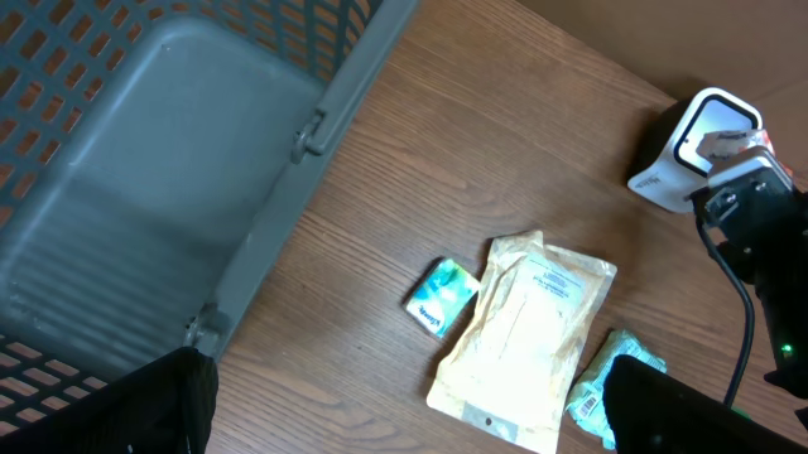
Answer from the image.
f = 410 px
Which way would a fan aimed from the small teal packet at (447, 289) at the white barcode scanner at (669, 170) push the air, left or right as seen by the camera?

Right.

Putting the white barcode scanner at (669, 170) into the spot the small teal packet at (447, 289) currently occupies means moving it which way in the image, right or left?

Left.

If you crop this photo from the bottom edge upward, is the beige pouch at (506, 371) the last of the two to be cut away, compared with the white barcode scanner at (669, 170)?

No.

